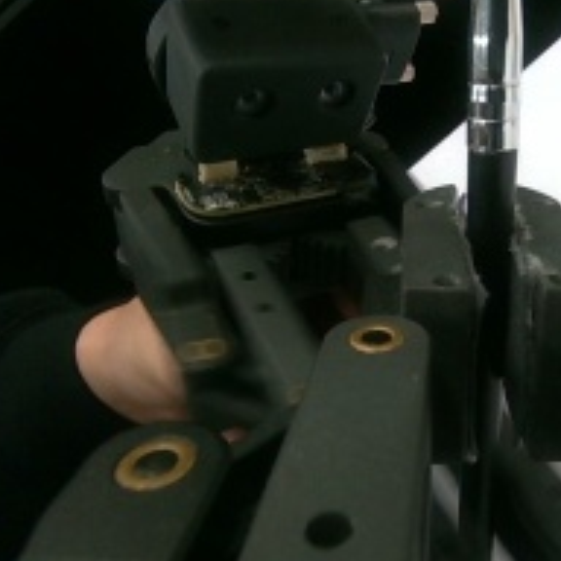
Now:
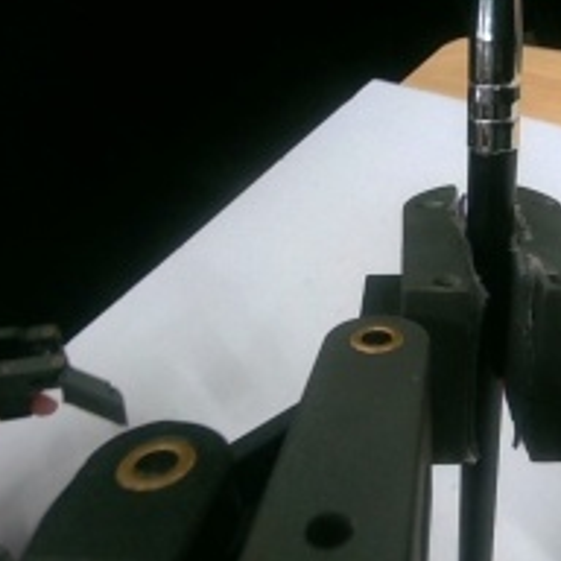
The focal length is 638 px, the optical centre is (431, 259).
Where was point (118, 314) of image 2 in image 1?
[449, 148]
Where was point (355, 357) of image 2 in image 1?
on the gripper
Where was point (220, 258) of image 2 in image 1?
out of view
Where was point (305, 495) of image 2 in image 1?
on the gripper
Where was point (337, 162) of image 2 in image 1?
out of view
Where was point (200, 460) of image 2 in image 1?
on the gripper
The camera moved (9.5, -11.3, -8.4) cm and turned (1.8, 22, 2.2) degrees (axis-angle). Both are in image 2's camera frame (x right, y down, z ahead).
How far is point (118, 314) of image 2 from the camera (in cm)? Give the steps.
Same point in image 1: (449, 148)
Lens distortion: small
With the camera's turn undone = (449, 148) rotated by (-1.8, -22, -2.2) degrees = (190, 166)
Shift in y = 166 - 314 = -148 px
Pixels from centre = 166 - 259 = -93 px
Depth = (focal length * move down - pixels from centre * move ahead) / shift = (638 * (-11.3) - (-93) * (-8.4)) / (-148) = (-7209.4 - 781.2) / (-148) = -7990.6 / (-148) = 54.0 cm
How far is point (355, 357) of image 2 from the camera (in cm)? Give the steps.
Same point in image 1: it moves with the camera, so can't triangulate
Estimated depth ~ 7.2 cm
